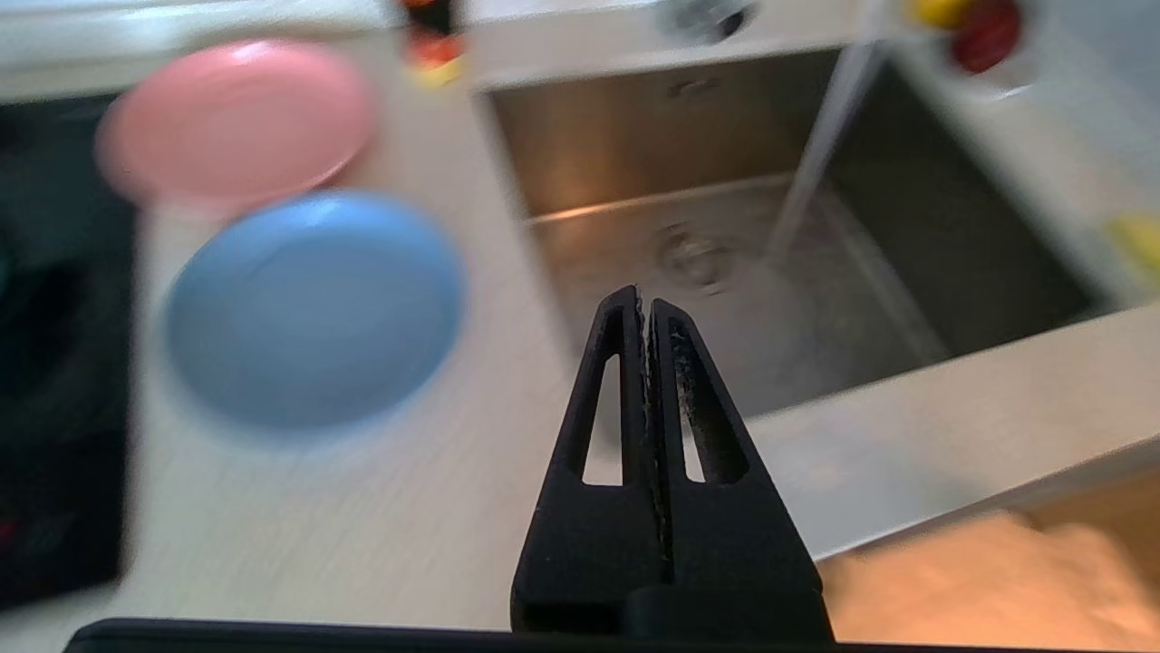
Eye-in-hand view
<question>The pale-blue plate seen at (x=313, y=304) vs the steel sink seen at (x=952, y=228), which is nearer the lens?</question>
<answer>pale-blue plate</answer>
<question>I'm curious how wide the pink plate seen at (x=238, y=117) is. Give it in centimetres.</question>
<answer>22.5</answer>
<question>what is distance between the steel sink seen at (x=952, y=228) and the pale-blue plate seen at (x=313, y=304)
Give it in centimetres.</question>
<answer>66.3</answer>
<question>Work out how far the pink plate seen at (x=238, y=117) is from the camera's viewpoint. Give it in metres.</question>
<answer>0.518</answer>
